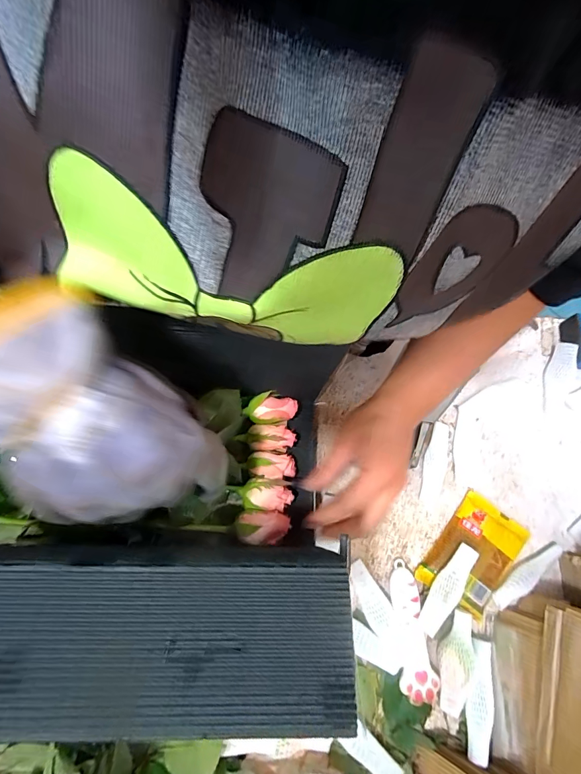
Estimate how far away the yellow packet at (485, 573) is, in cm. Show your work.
Edge pixels: (481, 495), (421, 591)
Physical span ≈ 11.7 cm
Apparent span = √((481 - 421)² + (591 - 495)²) = 113 px
Focal length ≈ 370 px
Depth = focal length · physical span / apparent span = 370 · 11.7 / 113 = 38.3 cm
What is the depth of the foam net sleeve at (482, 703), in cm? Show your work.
Edge pixels: (480, 639), (479, 767)
Physical span ≈ 11.6 cm
Apparent span = √((480 - 479)² + (767 - 639)²) = 128 px
Depth = focal length · physical span / apparent span = 370 · 11.6 / 128 = 33.5 cm
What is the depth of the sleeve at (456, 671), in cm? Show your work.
Edge pixels: (456, 609), (455, 719)
Physical span ≈ 10.3 cm
Apparent span = √((456 - 455)² + (719 - 609)²) = 110 px
Depth = focal length · physical span / apparent span = 370 · 10.3 / 110 = 34.6 cm
